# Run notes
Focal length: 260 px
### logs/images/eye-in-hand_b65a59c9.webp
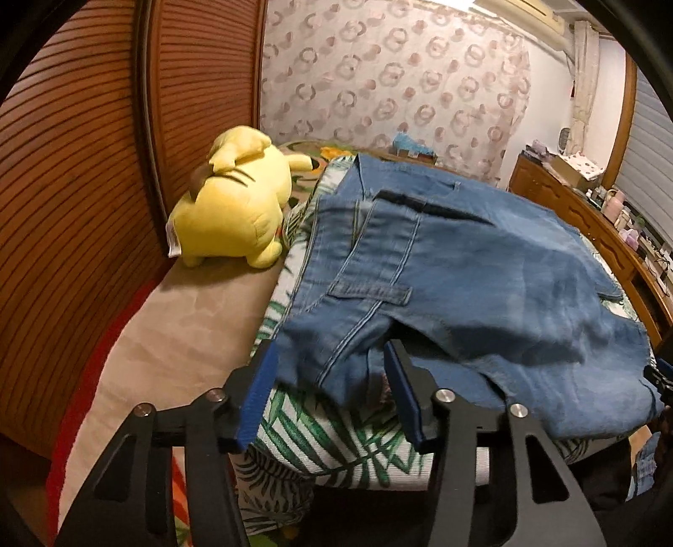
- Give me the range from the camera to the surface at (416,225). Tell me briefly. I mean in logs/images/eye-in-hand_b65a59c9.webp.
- Roughly 0.20 m.
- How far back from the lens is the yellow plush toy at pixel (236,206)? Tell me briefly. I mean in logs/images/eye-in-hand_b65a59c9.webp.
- Depth: 0.41 m.
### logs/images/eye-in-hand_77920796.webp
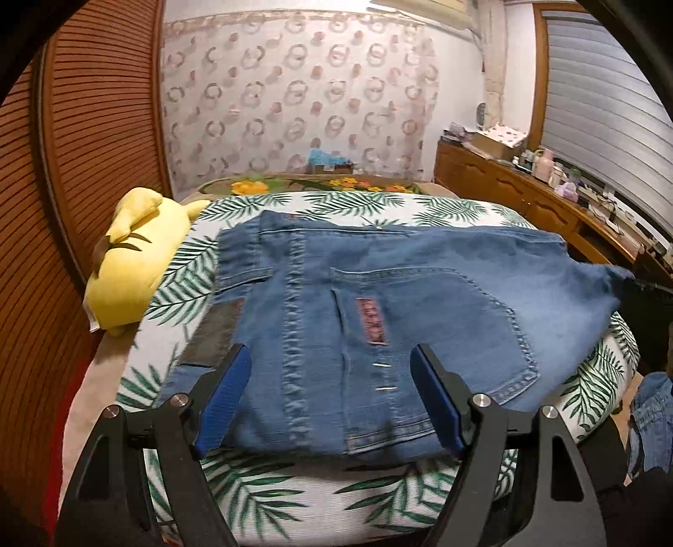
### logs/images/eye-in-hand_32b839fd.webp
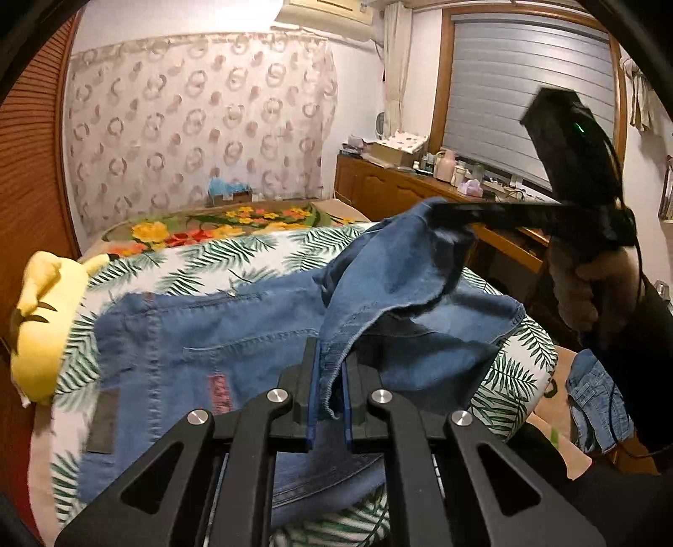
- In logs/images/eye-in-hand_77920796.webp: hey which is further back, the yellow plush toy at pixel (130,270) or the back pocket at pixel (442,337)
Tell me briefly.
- The yellow plush toy, by depth.
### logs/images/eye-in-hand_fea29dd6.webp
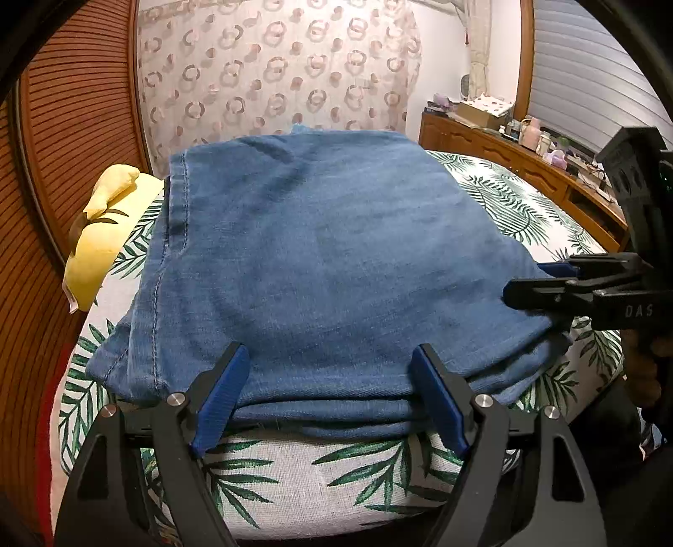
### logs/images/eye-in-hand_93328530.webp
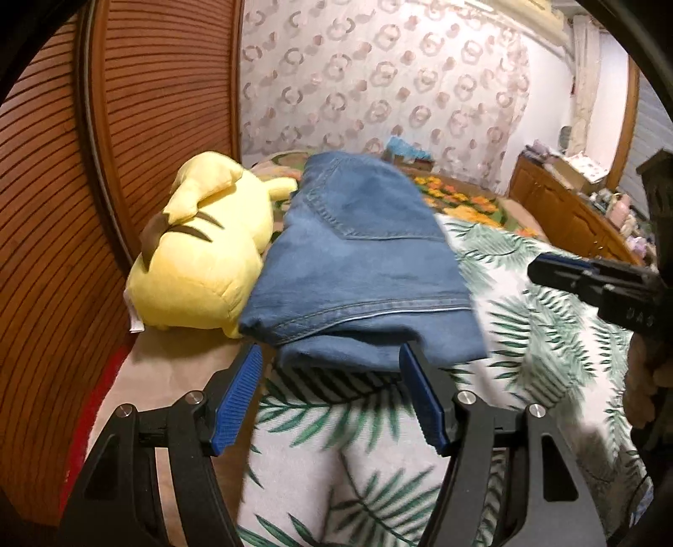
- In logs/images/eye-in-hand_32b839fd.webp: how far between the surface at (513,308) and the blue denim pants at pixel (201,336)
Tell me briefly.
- Approximately 0.40 m.
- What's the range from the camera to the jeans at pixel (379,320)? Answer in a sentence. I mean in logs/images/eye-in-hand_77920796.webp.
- It's roughly 0.19 m from the lens.
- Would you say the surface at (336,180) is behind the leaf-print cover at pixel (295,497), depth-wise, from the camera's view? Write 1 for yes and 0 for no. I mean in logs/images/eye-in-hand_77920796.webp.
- 1
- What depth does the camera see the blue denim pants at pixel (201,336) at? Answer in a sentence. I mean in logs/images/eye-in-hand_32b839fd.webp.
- It's about 0.22 m away.
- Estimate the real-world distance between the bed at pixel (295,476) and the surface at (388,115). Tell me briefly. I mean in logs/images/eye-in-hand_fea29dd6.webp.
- Just about 2.29 m.
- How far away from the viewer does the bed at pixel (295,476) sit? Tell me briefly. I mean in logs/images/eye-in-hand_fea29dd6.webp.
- Looks like 0.08 m.
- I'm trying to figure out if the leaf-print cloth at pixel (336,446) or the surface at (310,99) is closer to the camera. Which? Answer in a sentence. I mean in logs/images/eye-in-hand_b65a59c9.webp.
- The leaf-print cloth at pixel (336,446) is closer.
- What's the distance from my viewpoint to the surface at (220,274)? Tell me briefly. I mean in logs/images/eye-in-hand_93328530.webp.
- Maybe 0.34 m.
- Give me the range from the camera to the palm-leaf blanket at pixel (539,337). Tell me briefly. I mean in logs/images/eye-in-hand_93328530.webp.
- Roughly 0.20 m from the viewpoint.
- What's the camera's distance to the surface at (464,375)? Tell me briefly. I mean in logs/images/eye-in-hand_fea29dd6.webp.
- 0.10 m.
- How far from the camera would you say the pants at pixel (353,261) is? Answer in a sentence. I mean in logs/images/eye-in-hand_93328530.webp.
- It's roughly 0.18 m from the lens.
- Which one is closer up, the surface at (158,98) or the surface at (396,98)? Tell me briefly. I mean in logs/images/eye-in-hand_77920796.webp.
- The surface at (158,98), by the look of it.
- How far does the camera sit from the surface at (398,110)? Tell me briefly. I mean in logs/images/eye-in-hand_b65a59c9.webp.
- Close to 1.62 m.
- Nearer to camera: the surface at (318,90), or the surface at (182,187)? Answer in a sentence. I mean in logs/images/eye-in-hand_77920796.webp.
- Pretty sure it's the surface at (318,90).
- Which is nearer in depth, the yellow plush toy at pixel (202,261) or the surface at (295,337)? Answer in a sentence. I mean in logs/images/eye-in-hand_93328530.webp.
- The surface at (295,337) is nearer.
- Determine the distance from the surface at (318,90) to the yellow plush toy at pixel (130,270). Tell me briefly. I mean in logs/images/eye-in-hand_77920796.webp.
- 1.87 m
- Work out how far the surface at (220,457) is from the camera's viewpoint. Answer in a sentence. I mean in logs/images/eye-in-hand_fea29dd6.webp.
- I'd estimate 0.09 m.
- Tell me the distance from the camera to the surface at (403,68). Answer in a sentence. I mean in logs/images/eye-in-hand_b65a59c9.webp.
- I'd say 1.37 m.
